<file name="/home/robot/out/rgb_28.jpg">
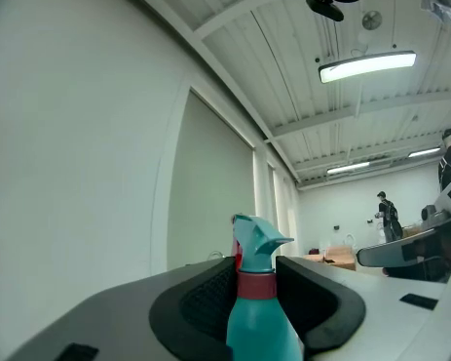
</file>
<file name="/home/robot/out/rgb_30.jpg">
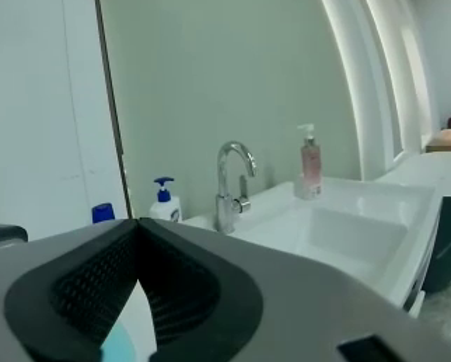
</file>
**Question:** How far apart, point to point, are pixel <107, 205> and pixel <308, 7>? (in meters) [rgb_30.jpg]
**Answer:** 1.55

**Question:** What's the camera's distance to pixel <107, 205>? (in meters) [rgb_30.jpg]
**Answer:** 0.47

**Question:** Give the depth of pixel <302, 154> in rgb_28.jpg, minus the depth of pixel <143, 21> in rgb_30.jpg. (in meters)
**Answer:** 2.53

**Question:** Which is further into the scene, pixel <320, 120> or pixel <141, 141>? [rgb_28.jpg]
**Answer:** pixel <320, 120>

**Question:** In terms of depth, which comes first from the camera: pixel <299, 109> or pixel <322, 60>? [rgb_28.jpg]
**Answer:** pixel <322, 60>

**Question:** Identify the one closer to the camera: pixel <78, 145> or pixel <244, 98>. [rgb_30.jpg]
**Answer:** pixel <78, 145>

